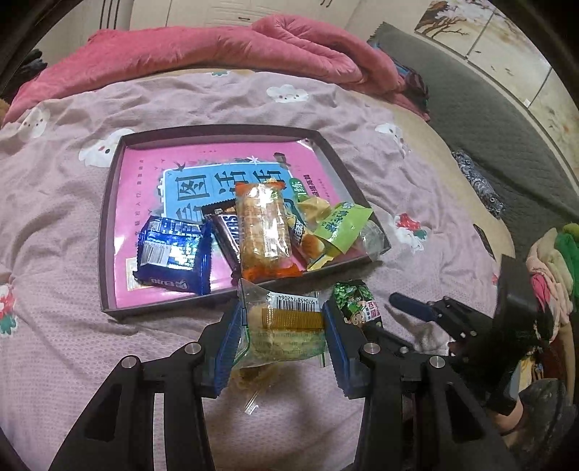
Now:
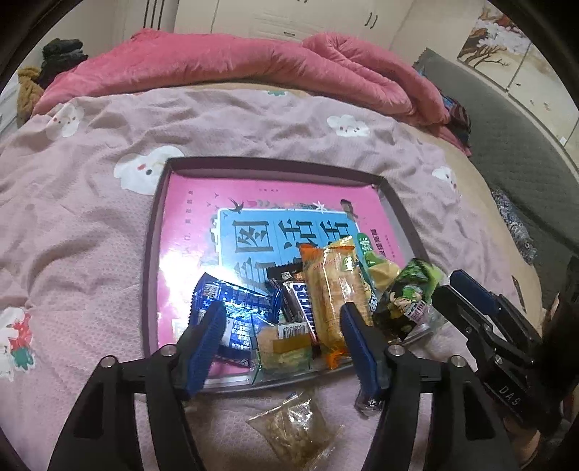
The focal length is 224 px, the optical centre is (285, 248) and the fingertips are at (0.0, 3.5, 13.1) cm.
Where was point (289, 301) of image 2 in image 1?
[220, 229]
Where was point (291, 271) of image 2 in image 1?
[222, 207]
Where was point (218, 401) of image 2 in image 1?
[161, 321]
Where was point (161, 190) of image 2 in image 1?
[116, 162]
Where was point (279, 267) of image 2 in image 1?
[212, 204]
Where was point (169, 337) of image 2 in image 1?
[123, 272]
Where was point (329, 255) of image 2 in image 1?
[253, 188]
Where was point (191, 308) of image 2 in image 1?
[138, 245]
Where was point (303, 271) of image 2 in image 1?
[233, 207]
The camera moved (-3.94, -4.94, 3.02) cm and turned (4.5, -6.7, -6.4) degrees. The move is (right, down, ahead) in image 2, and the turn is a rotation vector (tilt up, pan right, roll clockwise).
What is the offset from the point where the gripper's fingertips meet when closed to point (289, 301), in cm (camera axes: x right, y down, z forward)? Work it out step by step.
In image 1: (220, 229)
Lens distortion: small
Corrected for the turn = (220, 229) rotated by (-4.5, 6.7, 6.4) degrees = (249, 241)
Parallax in y = 241 - 301 = -60 px
Pixels from centre = 241 - 248 = -7 px
Depth = (focal length × move down - pixels from centre × move ahead) / parallax = (224 × (-4.94) - (-7) × 3.02) / (-60) = (-1106.56 - (-21.14)) / (-60) = -1085.42 / (-60) = 18.1 cm
Right of the camera ≈ 0.4 cm
Down from the camera ≈ 4.5 cm
From the fingertips = (right, down, depth) - fingertips = (0.4, 4.5, 18.1) - (0.0, 3.5, 13.1) = (0.4, 1.0, 5.0) cm
Would closing now pinch that exact spot? no
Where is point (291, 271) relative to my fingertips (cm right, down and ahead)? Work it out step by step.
In image 1: (222, 207)
Lens distortion: small
Corrected for the turn = (222, 207) rotated by (-4.5, 6.7, 6.4) degrees = (254, 221)
Parallax in y = 221 - 271 = -50 px
Pixels from centre = 221 - 248 = -27 px
Depth = (focal length × move down - pixels from centre × move ahead) / parallax = (224 × (-4.94) - (-27) × 3.02) / (-50) = (-1106.56 - (-81.54)) / (-50) = -1025.02 / (-50) = 20.5 cm
Right of the camera = (x - centre x) × depth / focal length = (291 - 285) × 20.5 / 224 = 0.5 cm
Down from the camera = (y - centre y) × depth / focal length = (271 - 248) × 20.5 / 224 = 2.1 cm
From the fingertips = (right, down, depth) - fingertips = (0.5, 2.1, 20.5) - (0.0, 3.5, 13.1) = (0.5, -1.4, 7.4) cm
Would closing now pinch that exact spot? no
